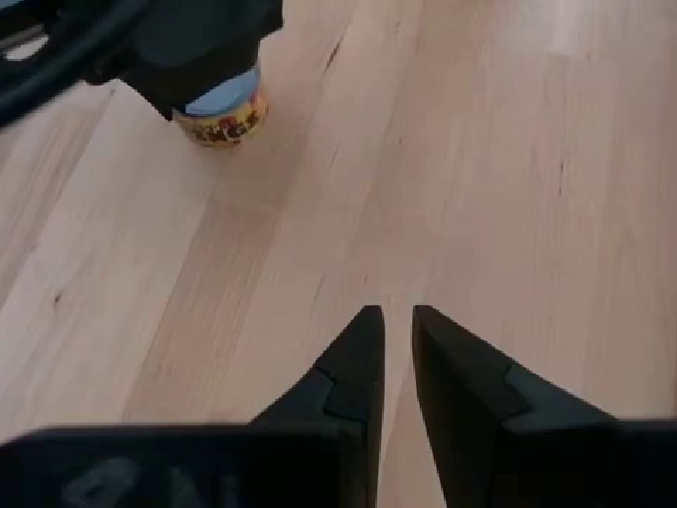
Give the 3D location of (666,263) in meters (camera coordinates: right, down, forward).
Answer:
(0.191, 0.005, 0.254)

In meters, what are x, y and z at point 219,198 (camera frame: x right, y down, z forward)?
(-0.074, -0.035, 0.286)

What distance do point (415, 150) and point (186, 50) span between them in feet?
0.541

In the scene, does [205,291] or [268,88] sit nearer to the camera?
[205,291]

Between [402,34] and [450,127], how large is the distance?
0.083m

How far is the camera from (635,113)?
287mm

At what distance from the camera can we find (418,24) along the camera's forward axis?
1.056 ft

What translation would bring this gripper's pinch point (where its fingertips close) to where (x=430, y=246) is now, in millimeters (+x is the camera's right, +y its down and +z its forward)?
(39, -23, 159)

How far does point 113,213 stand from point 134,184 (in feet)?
0.075

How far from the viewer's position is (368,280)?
0.862 feet

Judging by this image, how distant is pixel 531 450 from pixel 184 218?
10.38 inches

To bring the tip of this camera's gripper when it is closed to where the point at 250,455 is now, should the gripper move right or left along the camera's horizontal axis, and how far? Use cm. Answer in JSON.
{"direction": "left", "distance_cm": 2.2}

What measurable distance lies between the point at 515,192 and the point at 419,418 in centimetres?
14.6

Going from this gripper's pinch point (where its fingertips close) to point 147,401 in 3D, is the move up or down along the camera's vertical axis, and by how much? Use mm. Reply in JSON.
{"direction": "down", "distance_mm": 61}

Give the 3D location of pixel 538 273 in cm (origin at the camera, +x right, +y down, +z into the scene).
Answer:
(11.6, 1.1, 25.8)

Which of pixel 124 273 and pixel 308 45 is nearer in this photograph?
pixel 124 273

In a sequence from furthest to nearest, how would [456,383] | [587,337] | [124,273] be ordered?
[124,273] → [587,337] → [456,383]

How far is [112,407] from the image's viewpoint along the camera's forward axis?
249mm

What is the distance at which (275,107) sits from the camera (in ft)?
1.004

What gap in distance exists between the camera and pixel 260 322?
0.849 ft

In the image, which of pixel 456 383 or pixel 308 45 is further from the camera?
pixel 308 45

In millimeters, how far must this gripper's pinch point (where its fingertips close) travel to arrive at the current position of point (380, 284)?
153

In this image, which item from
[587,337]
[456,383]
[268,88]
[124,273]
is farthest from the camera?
[268,88]

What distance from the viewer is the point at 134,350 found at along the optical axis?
258mm

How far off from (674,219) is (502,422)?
277mm

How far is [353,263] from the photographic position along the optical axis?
26.7 cm

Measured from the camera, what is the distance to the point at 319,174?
28.8cm
